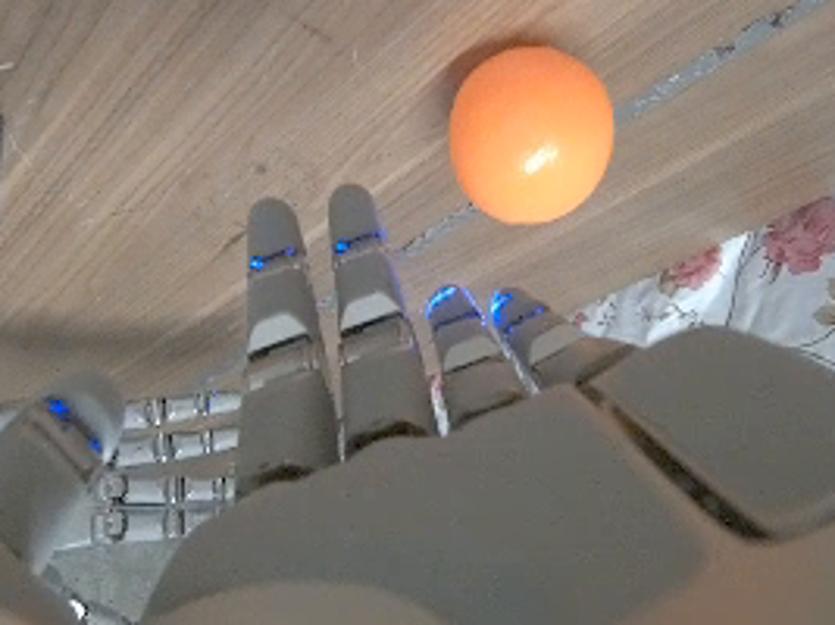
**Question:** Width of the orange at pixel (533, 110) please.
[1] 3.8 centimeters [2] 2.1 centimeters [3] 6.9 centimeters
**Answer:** 3

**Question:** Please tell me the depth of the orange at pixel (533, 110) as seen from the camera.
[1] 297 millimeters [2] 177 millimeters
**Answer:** 1

